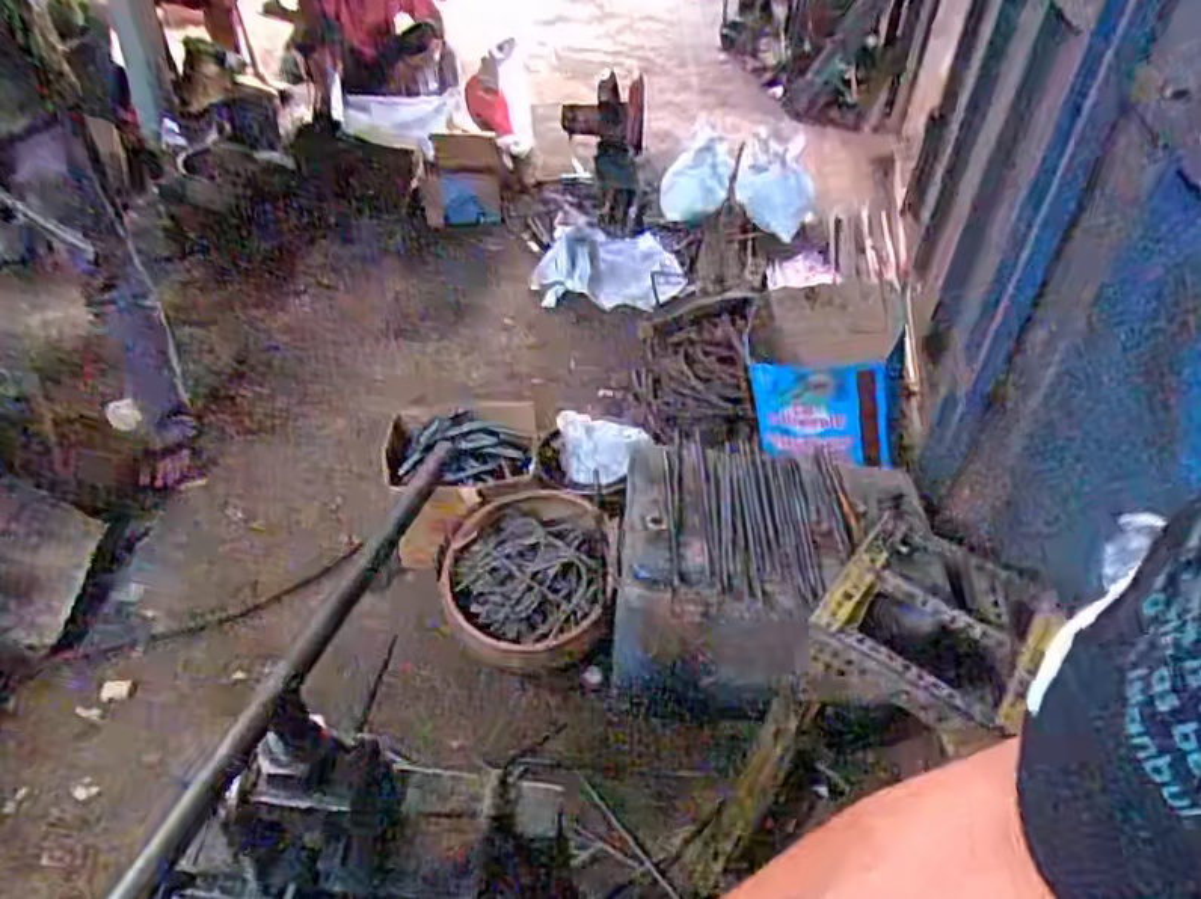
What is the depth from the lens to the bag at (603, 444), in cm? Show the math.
Opposite edges: (559, 439), (653, 440)
Physical size across the view ≈ 19.7 cm
Size in the image = √((653 − 559)² + (440 − 439)²) = 94 px
Focal length ≈ 890 px
Depth = focal length × physical size ÷ size in the image = 890 × 19.7 ÷ 94 = 186.5 cm
